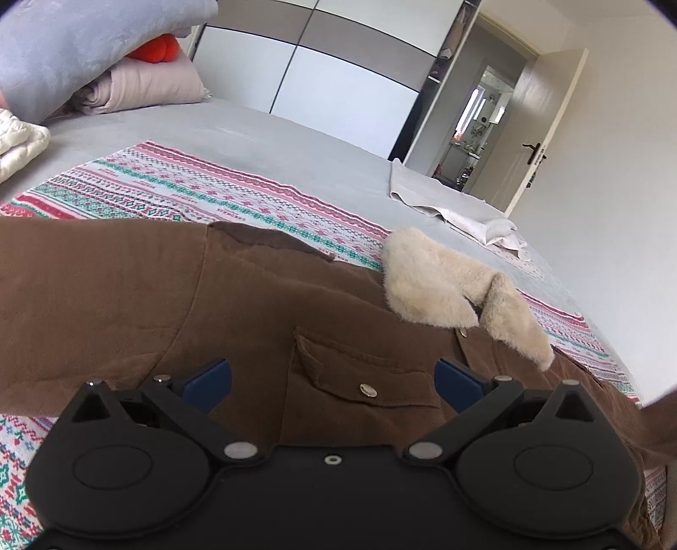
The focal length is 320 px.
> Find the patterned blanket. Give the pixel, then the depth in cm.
(203, 191), 39.9 cm
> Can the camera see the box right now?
No.
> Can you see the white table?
No.
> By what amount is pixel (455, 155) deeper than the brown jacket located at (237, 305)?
~340.9 cm.
